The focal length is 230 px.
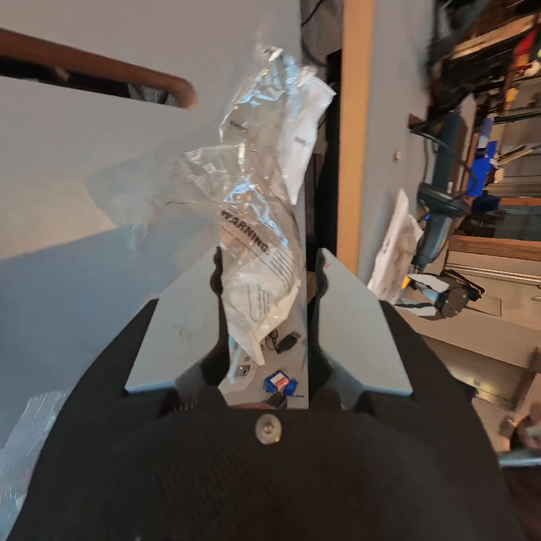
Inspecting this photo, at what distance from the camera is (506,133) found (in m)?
4.981

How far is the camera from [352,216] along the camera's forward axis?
286 mm

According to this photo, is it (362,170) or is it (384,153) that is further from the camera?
(384,153)

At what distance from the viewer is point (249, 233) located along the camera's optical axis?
189mm

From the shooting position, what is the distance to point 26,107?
0.121 metres

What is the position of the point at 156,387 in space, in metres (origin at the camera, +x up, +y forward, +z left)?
(-0.032, 0.062, 0.031)

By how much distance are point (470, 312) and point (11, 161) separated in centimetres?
634.9

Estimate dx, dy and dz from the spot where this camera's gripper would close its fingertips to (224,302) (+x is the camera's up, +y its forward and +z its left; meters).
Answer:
(-0.040, 0.026, 0.036)

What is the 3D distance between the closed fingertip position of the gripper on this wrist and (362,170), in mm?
183

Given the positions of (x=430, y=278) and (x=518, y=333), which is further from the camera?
(x=518, y=333)

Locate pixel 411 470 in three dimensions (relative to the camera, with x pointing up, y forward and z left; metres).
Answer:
(-0.039, 0.044, -0.027)

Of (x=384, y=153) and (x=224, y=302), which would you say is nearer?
(x=224, y=302)

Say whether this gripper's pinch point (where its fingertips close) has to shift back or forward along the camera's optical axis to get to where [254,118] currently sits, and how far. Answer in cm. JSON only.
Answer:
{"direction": "forward", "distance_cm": 5.2}

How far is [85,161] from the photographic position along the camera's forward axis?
142 millimetres

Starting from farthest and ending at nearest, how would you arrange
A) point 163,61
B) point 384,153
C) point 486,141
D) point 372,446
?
point 486,141
point 384,153
point 163,61
point 372,446

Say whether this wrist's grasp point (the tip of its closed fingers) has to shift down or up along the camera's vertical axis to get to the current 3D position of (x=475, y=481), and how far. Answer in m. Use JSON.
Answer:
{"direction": "down", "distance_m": 0.057}

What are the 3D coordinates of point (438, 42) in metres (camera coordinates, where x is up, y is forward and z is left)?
(0.286, 0.285, -0.211)

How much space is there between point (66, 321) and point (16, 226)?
0.206 feet

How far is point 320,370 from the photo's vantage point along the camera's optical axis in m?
0.073

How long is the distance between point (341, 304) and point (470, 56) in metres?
0.622

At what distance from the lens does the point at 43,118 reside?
12.6 cm

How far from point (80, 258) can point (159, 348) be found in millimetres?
123

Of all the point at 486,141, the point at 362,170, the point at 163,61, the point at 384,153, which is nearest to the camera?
the point at 163,61

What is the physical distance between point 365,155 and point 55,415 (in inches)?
13.58

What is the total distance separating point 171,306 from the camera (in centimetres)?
8.8

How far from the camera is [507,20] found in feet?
8.783

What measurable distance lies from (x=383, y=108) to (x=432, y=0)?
0.203 m
